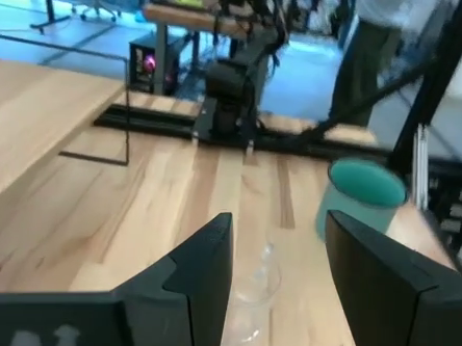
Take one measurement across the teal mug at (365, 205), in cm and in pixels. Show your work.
Physical size ≈ 9.2 cm
Edges: (324, 195), (394, 213)
Size in the image = √((394 − 324)² + (213 − 195)²) = 72 px
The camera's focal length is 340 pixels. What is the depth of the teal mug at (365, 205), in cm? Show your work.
Distance = focal length × physical size / size in the image = 340 × 9.2 / 72 = 43.4 cm
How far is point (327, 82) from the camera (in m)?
3.73
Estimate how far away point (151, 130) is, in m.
0.66
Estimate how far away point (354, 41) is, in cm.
197.8
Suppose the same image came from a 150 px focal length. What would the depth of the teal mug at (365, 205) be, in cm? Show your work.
Distance = focal length × physical size / size in the image = 150 × 9.2 / 72 = 19.2 cm
